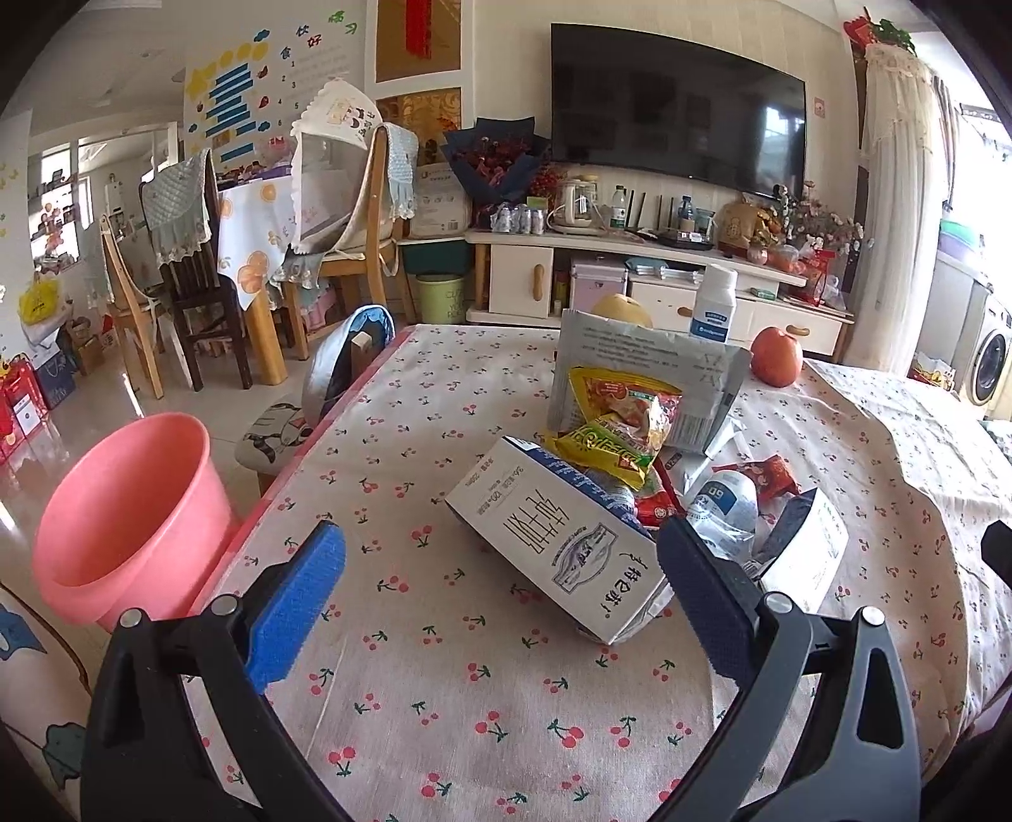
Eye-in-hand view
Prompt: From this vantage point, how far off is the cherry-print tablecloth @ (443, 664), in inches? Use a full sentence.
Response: The camera sees the cherry-print tablecloth @ (443, 664) at a depth of 6.6 in.

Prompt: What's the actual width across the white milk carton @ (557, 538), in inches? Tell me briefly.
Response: The white milk carton @ (557, 538) has a width of 2.3 in.

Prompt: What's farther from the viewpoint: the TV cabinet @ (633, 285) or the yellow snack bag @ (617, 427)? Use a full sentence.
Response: In terms of distance to the camera, between the TV cabinet @ (633, 285) and the yellow snack bag @ (617, 427) the larger belongs to the TV cabinet.

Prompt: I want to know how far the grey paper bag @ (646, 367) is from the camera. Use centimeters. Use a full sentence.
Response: From where the picture was taken, the grey paper bag @ (646, 367) is about 26.3 cm away.

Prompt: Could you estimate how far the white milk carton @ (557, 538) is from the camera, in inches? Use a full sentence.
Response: From the viewpoint of this photo, the white milk carton @ (557, 538) is 7.5 in away.

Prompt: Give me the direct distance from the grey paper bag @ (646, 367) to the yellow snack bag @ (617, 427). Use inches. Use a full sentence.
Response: The segment joining the grey paper bag @ (646, 367) and the yellow snack bag @ (617, 427) has a length of 2.2 in.

